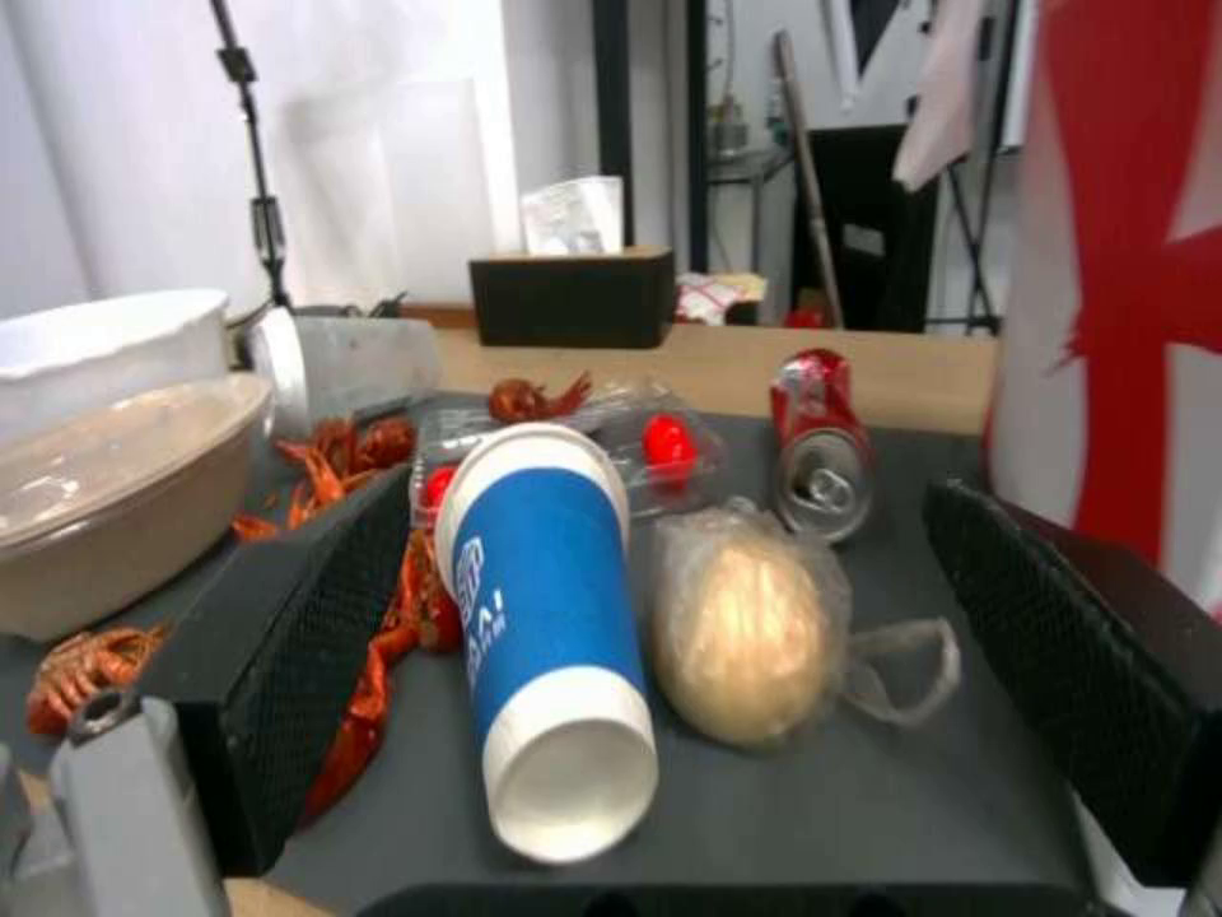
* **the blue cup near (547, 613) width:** 6.4 cm
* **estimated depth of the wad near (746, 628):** 24.3 cm
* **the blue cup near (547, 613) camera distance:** 21.8 cm
